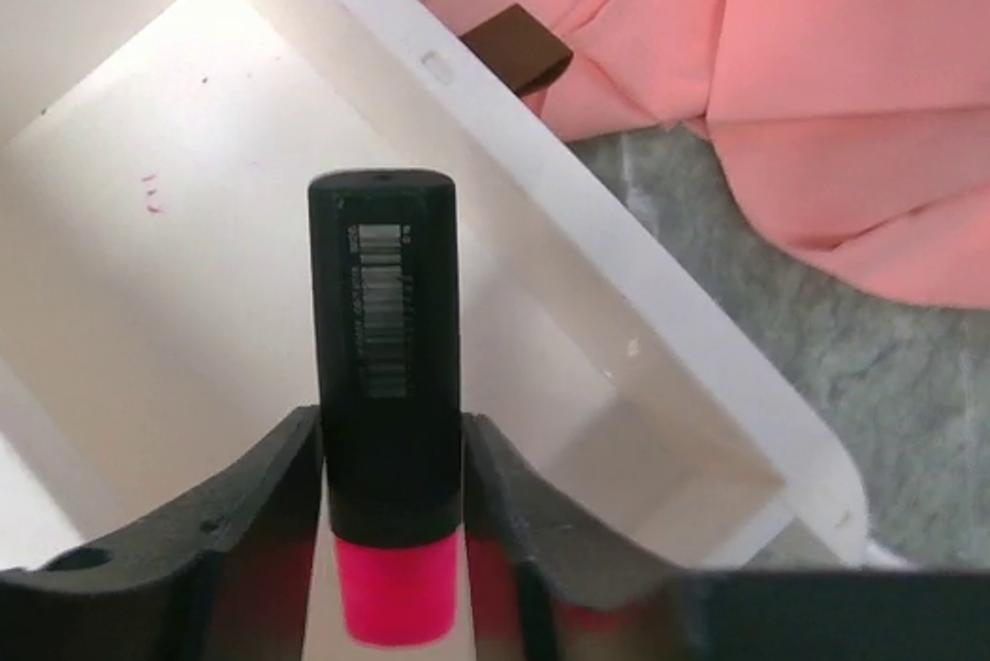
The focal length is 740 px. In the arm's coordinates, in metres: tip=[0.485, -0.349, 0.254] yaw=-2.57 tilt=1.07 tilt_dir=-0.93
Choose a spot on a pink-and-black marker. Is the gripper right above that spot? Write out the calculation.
Pink-and-black marker: at (384, 232)
Going straight down, the gripper lands at: (393, 427)
Offset right in the picture ≈ 0.003 m
Offset up in the picture ≈ 0.030 m
Picture right, in the arm's axes = (cos(yaw), sin(yaw)) = (cos(-2.57), sin(-2.57)) = (-0.841, -0.541)
Picture up, in the arm's axes = (-sin(yaw), cos(yaw)) = (0.541, -0.841)
Move = offset right × picture right + offset up × picture up = 0.003 × (-0.841, -0.541) + 0.030 × (0.541, -0.841) = (0.014, -0.027) m
Target = tip + move = (0.485, -0.349) + (0.014, -0.027) = (0.499, -0.376) m
Distance to move = √(0.014² + (-0.027)²) = 0.030 m
Lined up (within 0.02 m)? 0.030 ≥ 0.02, so no
